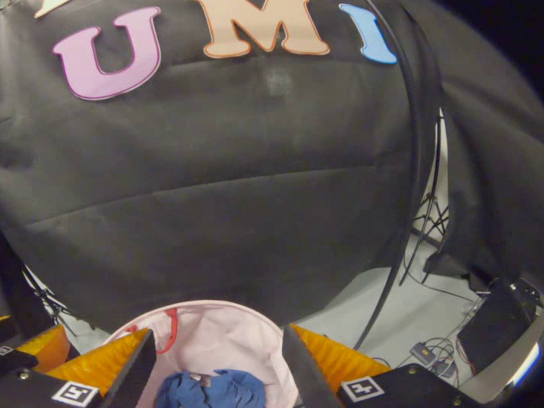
I need to know: is point column 101, row 163 nearer the camera than point column 127, row 273 is? Write 1 for yes and 0 for no.
1

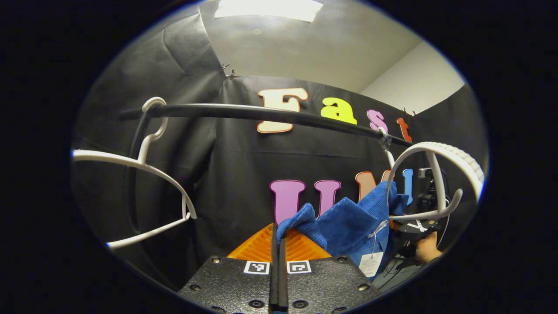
I need to know: is point column 243, row 76 nearer the camera than point column 193, row 247 is? Write 1 for yes and 0 for no.
0

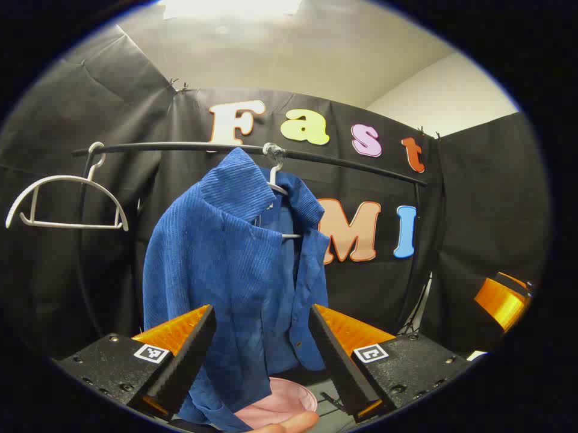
I need to know: is point column 282, row 88 nearer the camera than point column 129, row 248 is? Write 1 for yes and 0 for no.
0

